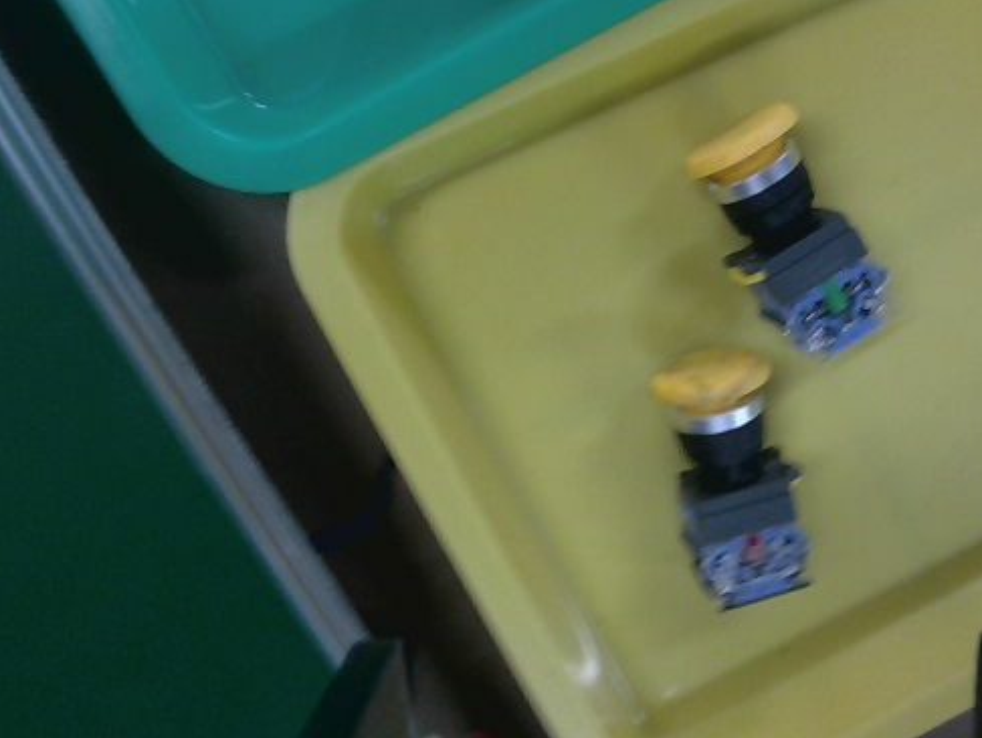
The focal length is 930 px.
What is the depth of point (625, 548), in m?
0.325
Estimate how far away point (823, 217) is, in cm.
29.5
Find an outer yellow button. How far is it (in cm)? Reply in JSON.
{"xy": [748, 146], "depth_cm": 27.9}
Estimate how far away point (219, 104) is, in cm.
25.8
